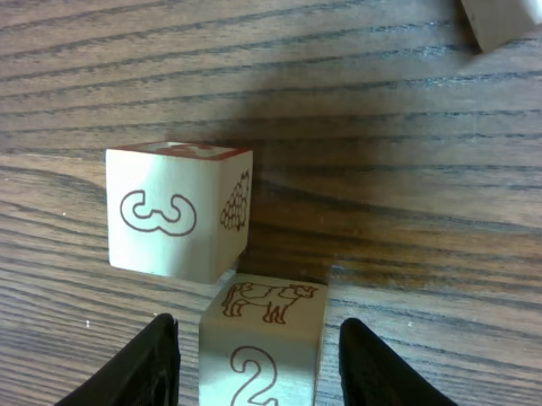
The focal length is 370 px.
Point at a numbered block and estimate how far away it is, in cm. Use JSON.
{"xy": [262, 320], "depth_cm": 9.3}
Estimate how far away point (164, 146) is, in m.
0.103
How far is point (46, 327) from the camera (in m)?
0.146
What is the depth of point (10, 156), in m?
0.131
